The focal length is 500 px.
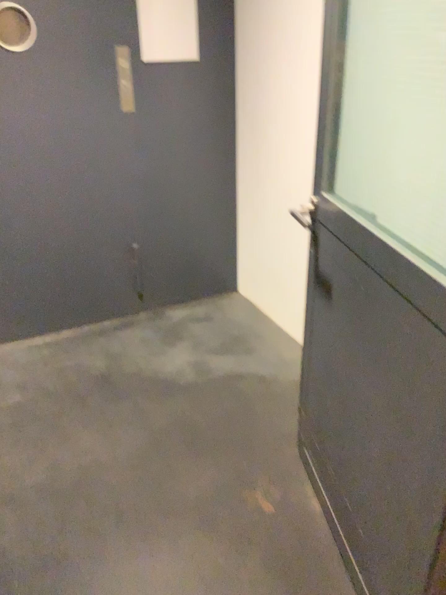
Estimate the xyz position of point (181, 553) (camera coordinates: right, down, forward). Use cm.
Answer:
(-13, 82, 157)

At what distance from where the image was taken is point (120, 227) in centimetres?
279

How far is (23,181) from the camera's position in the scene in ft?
8.15

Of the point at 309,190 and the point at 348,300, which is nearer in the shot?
the point at 348,300

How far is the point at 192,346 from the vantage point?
2.70 meters

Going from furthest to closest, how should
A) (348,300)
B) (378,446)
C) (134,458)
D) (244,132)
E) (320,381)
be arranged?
(244,132) → (134,458) → (320,381) → (348,300) → (378,446)

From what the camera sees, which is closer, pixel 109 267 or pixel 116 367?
pixel 116 367

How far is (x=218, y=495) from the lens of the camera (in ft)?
5.82

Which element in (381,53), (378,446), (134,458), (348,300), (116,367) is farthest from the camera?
(116,367)

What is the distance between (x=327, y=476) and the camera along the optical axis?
1.60 m

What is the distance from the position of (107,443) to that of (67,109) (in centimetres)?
159

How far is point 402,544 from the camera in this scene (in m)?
1.12

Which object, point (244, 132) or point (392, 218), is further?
point (244, 132)

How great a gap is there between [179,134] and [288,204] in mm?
732

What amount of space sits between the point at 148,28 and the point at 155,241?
1108 mm

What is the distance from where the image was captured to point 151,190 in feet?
9.12

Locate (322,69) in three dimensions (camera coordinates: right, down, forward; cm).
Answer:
(27, -59, 134)

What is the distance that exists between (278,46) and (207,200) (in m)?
0.93

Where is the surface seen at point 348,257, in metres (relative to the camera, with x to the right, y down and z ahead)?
(0.32, -0.08, 1.28)

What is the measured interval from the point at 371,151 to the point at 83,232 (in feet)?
6.35

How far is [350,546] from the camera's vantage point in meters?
1.45

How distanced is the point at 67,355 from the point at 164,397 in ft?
2.21

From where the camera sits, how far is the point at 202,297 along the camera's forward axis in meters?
3.21
